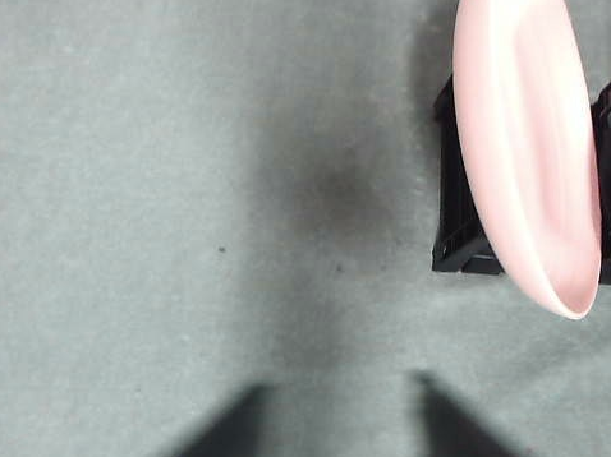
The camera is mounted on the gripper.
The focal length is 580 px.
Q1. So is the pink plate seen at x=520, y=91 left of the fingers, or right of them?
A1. Right

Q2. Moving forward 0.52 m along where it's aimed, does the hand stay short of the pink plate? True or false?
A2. False

